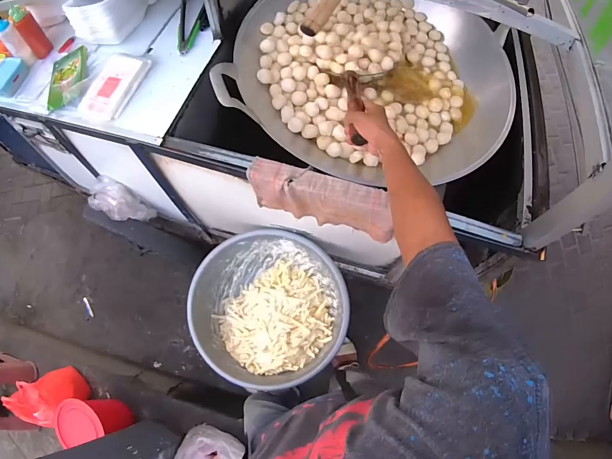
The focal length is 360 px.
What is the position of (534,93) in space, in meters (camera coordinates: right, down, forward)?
(0.595, -0.336, 0.725)

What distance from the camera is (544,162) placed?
660 millimetres

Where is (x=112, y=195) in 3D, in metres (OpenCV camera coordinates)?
(-0.612, -0.103, 1.004)

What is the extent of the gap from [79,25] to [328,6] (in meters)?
0.69

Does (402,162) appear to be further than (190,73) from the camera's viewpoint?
No

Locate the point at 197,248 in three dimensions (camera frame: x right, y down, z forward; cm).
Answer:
(-37.1, 6.8, 117.9)

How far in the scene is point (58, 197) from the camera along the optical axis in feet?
5.80

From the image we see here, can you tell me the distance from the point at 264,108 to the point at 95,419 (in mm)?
1153

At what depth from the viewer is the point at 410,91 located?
84.6cm

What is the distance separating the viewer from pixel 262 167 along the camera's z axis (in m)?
0.65

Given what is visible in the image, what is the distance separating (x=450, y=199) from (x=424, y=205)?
82.1 centimetres

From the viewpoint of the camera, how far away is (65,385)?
97.8 centimetres

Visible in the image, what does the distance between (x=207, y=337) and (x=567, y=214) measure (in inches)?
37.33

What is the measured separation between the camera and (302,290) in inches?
41.02

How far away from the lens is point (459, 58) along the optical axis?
32.77 inches

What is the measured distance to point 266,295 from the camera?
1.03 metres

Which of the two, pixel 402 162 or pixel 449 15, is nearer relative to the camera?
pixel 402 162

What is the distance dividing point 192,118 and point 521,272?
4.365 feet

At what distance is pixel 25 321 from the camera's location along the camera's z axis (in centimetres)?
158.9

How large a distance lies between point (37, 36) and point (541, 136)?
55.84 inches

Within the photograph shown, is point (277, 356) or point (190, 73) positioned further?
point (277, 356)
